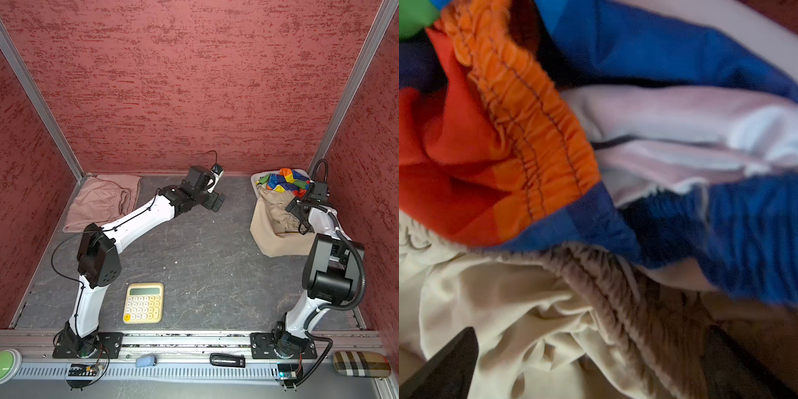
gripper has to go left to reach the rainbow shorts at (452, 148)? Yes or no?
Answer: Yes.
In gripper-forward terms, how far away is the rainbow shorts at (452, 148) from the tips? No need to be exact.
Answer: 0.02 metres.
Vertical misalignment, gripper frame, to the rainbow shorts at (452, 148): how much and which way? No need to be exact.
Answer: 0.07 metres up.
